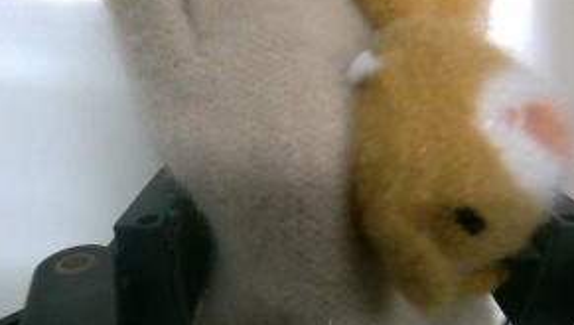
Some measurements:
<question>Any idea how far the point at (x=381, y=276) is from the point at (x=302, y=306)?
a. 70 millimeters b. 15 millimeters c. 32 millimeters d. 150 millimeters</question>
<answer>b.</answer>
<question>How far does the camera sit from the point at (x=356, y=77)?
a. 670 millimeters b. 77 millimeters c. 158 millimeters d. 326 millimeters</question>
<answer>b.</answer>
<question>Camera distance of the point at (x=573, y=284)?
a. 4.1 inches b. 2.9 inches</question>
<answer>b.</answer>
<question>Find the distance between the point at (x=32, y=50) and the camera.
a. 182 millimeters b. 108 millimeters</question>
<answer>b.</answer>
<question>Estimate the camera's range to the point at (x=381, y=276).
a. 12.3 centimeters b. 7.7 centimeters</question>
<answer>b.</answer>
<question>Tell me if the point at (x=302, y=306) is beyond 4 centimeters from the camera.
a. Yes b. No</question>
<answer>a.</answer>
